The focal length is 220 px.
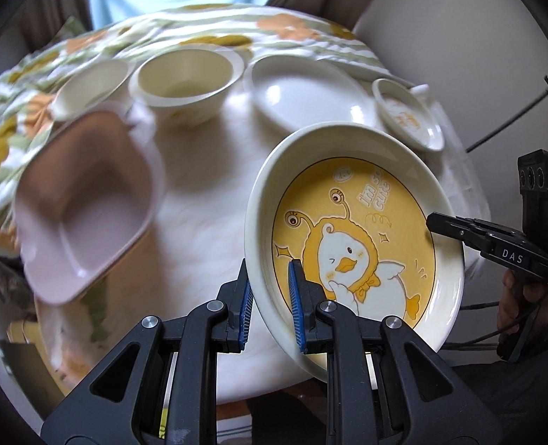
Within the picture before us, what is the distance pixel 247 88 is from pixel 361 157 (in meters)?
0.175

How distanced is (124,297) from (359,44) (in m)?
1.316

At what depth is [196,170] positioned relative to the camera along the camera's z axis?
0.204 meters

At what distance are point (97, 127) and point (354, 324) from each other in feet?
0.820

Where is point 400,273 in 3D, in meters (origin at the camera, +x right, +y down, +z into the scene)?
(0.100, 0.041, 0.148)

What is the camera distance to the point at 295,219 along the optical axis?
143 mm

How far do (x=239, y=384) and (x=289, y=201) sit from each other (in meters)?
0.161

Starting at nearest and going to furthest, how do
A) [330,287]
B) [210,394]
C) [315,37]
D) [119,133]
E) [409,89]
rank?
[210,394] → [330,287] → [119,133] → [409,89] → [315,37]

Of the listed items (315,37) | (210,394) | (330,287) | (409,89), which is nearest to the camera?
(210,394)

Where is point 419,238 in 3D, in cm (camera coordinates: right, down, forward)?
(12.9, 1.5, 16.1)

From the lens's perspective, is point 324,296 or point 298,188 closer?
point 324,296

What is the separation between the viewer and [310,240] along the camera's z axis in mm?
141

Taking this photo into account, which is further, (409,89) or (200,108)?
(409,89)

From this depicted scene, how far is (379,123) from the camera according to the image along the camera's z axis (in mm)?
302

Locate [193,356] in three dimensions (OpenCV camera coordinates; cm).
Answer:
(-2.4, 4.0, 5.2)

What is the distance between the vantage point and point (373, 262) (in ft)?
0.482

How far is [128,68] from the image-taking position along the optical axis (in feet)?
0.617

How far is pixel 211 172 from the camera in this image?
20.7 centimetres

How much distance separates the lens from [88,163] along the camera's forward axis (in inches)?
6.27

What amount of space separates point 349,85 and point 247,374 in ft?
1.342

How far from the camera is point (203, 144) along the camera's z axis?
0.707 feet

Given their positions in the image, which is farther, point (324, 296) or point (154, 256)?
point (154, 256)

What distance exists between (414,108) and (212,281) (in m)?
0.480
